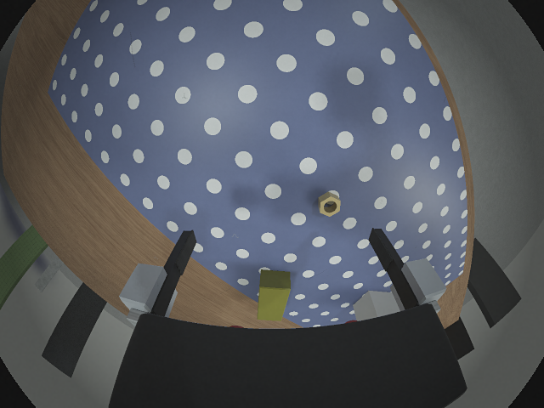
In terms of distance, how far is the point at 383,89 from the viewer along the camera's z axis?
0.105 m

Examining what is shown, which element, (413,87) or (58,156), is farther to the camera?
(58,156)

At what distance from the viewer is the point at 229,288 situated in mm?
222

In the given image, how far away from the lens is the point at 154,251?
19.6 centimetres

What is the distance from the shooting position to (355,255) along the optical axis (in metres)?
0.183

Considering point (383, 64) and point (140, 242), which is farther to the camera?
point (140, 242)

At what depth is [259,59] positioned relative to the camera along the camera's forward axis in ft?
0.332

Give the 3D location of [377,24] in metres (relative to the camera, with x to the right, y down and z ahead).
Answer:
(0.074, -0.126, 0.079)

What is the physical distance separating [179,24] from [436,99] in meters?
0.203

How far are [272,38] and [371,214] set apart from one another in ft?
0.523

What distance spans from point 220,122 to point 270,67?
51mm

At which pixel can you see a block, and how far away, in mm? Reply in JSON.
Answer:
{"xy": [273, 294], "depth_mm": 180}

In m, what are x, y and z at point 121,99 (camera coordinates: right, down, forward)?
(-0.124, -0.086, 0.110)

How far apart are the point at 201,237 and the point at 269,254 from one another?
0.220 feet

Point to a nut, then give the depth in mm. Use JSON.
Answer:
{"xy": [331, 208], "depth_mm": 152}

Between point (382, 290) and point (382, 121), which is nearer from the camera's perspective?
point (382, 121)

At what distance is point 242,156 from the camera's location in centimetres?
13.6

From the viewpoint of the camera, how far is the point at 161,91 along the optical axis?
110mm

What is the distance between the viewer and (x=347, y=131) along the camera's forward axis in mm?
123
